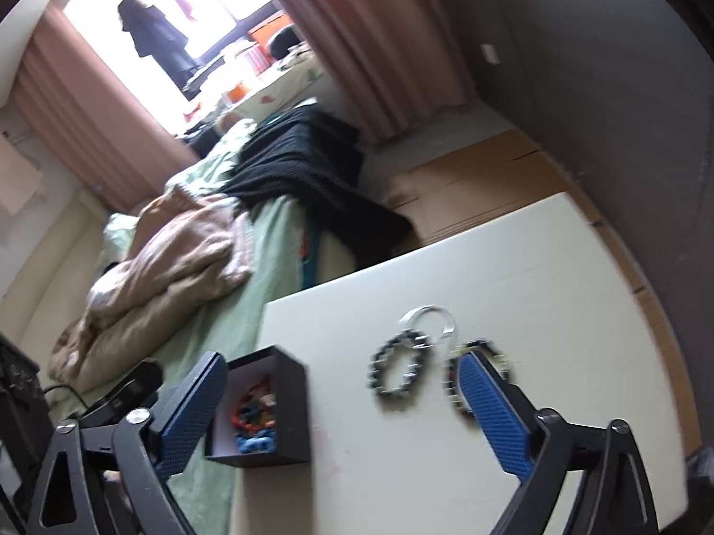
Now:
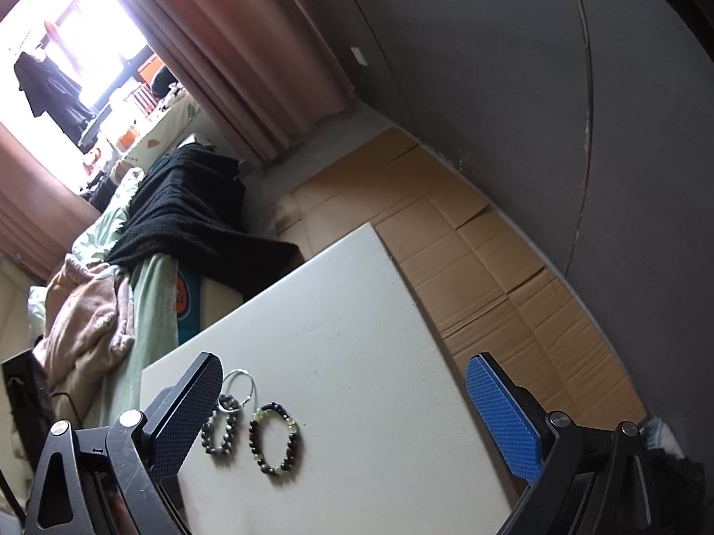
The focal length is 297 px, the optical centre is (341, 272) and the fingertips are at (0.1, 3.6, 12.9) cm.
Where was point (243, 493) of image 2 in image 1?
[420, 441]
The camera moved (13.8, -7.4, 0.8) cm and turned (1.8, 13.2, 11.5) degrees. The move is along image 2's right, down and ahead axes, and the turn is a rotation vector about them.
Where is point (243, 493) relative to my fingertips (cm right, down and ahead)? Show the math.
In image 1: (420, 441)
Lens distortion: too large to triangulate
Estimated depth ≈ 21.3 cm
Right of the camera ≈ -9.3 cm
Down from the camera ≈ 21.2 cm
Offset = (right, down, depth) - fingertips = (-9.3, 21.2, 21.3) - (0.1, 3.6, 12.9) = (-9.4, 17.6, 8.4) cm
Between the fingers? no
